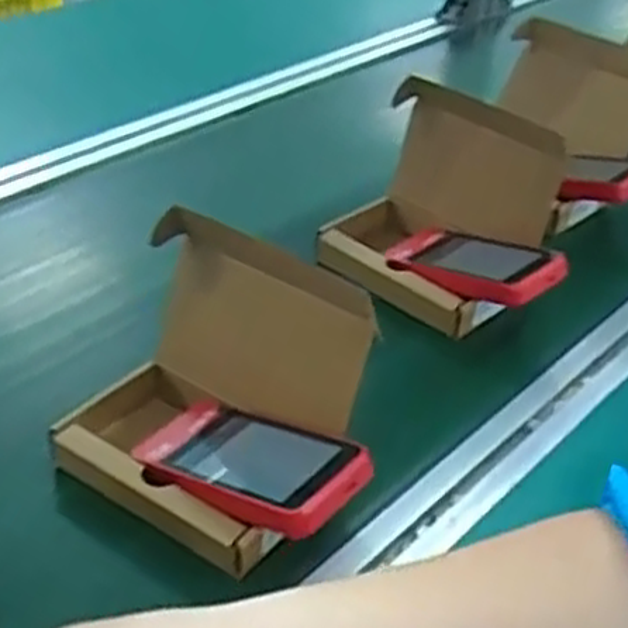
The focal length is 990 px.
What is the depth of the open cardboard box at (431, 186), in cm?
69.9
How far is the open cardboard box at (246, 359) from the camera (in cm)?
52.0
